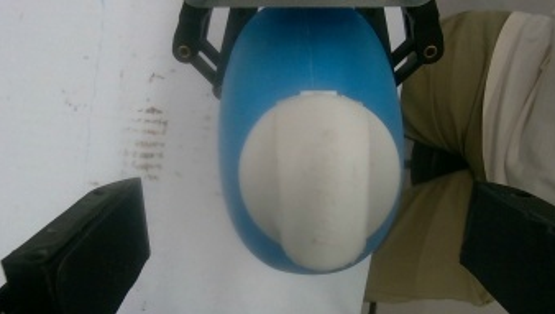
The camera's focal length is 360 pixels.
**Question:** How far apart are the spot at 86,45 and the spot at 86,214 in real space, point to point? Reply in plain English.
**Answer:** 334 mm

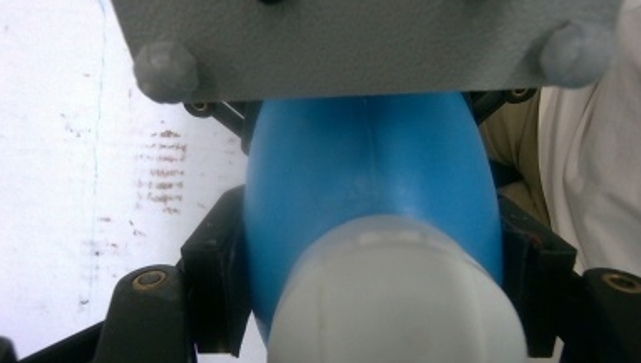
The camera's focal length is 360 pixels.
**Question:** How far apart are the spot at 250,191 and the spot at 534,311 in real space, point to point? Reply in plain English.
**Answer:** 66 mm

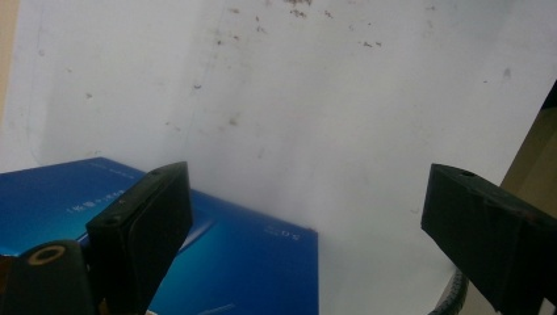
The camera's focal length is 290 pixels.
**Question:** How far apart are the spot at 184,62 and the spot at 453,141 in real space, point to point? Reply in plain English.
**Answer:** 265 mm

